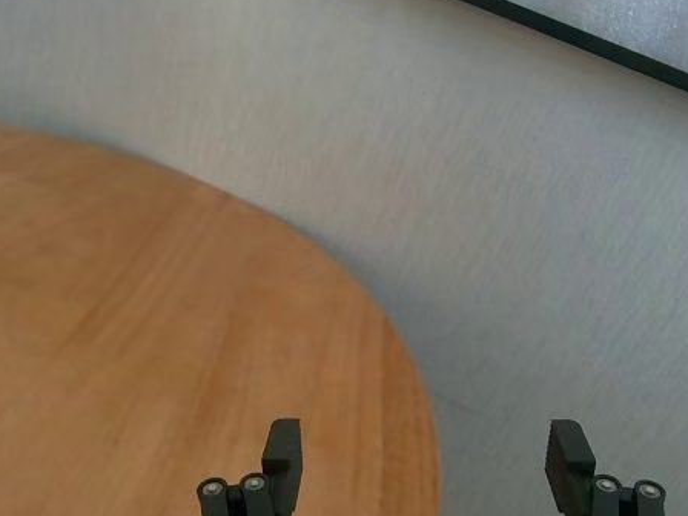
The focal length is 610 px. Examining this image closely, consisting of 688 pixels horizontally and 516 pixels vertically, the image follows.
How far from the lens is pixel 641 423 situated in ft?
1.815

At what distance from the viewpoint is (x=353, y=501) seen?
319 mm

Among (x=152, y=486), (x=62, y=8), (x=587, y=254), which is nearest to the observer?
(x=152, y=486)

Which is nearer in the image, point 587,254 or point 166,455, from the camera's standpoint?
point 166,455

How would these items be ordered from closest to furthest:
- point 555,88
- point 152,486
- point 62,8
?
point 152,486
point 555,88
point 62,8

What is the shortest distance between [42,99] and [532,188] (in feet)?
1.614

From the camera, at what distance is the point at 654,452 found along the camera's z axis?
1.837 ft

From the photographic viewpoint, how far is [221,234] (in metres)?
0.531

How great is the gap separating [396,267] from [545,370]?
17.4 cm

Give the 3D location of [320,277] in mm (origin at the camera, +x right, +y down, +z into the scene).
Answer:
(-19, 17, 516)

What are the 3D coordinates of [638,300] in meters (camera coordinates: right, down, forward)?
(0.258, 0.037, 0.513)

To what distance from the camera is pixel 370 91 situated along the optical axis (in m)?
0.526

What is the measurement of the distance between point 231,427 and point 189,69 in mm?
364

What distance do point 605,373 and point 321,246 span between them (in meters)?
0.295

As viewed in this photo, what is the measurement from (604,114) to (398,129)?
17.0 cm

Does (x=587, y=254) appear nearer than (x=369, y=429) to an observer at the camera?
No

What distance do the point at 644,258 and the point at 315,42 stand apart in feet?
1.102

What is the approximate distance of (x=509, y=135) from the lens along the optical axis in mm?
500

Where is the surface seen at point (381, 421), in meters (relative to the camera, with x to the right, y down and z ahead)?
(0.024, 0.104, 0.380)

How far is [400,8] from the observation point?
1.618 feet

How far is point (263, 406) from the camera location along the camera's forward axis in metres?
0.363

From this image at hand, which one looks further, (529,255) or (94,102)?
(94,102)

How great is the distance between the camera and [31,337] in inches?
14.06
